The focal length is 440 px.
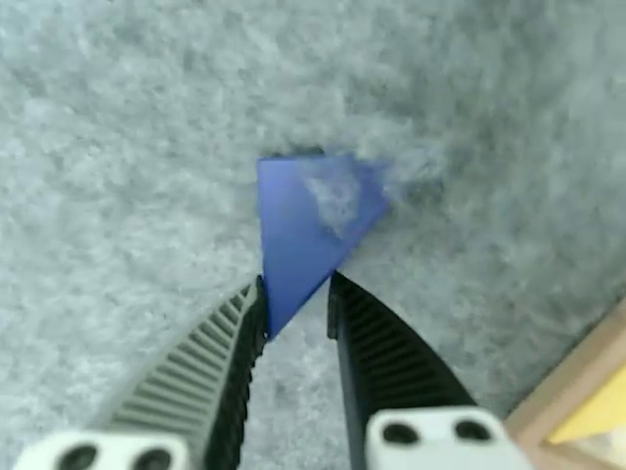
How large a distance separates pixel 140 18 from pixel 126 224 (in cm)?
5.3

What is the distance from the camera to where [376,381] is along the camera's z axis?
0.09 meters

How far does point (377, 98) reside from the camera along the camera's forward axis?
112 mm

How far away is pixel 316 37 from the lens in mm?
106

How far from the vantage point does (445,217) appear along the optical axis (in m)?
0.12

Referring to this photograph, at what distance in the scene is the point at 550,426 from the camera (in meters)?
0.15

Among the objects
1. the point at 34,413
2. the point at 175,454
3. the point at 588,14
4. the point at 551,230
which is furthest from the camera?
the point at 34,413

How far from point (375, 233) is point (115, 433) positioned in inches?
3.15

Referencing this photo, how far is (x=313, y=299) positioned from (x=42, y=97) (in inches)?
3.55

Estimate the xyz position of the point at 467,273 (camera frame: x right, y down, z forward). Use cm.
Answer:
(4.6, 1.0, 13.1)

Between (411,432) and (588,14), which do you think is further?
(588,14)

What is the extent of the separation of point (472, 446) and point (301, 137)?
8.0cm

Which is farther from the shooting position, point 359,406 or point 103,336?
point 103,336

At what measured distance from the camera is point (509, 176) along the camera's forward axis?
0.12m

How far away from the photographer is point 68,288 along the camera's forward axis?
0.435 ft

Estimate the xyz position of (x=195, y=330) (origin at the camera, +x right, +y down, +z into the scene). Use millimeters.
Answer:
(-27, 21, 103)

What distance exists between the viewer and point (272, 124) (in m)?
0.11
